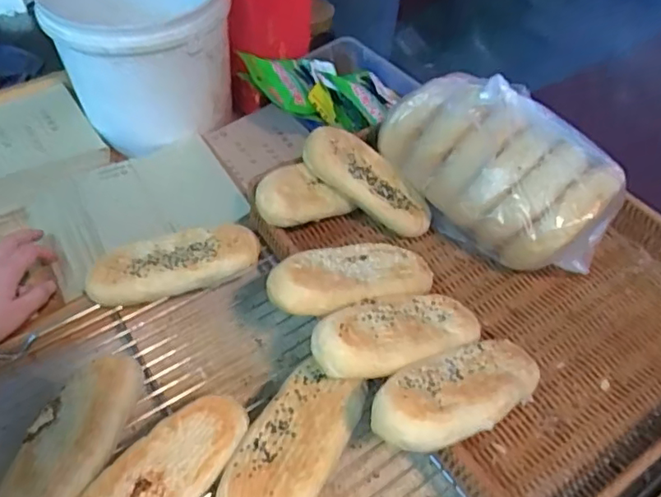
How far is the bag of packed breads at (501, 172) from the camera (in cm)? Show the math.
Edges: (385, 117), (590, 264)
Real span: about 23.0 cm
Span in the image = sqrt((590 - 385)^2 + (264 - 117)^2) = 252 px
Focal length: about 580 px
Distance = focal length * real span / span in the image = 580 * 23.0 / 252 = 52.9 cm
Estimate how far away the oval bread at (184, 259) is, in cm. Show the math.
Edges: (85, 288), (260, 243)
Real span: about 16.6 cm
Span in the image = sqrt((260 - 85)^2 + (288 - 243)^2) = 181 px
Distance = focal length * real span / span in the image = 580 * 16.6 / 181 = 53.2 cm
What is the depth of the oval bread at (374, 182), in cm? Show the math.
Edges: (308, 136), (430, 224)
Real span: about 14.5 cm
Span in the image = sqrt((430 - 308)^2 + (224 - 136)^2) = 150 px
Distance = focal length * real span / span in the image = 580 * 14.5 / 150 = 56.1 cm
